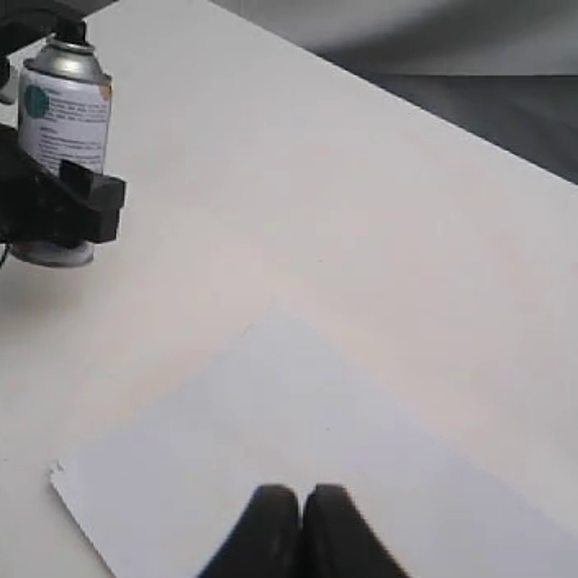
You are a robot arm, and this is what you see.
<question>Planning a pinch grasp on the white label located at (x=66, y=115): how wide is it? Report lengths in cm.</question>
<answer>5.7 cm</answer>
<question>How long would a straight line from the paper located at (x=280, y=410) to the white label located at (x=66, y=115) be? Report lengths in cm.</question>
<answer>25.1 cm</answer>
